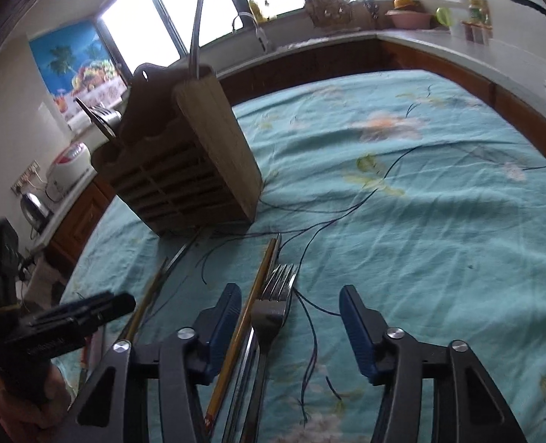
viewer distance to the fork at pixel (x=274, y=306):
14.5 centimetres
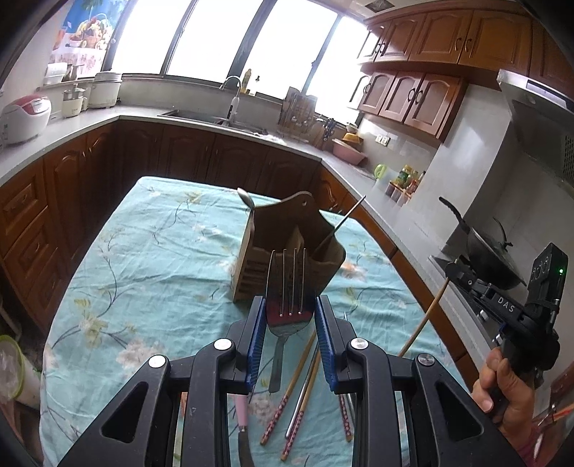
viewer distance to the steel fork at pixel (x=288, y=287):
12.1 centimetres
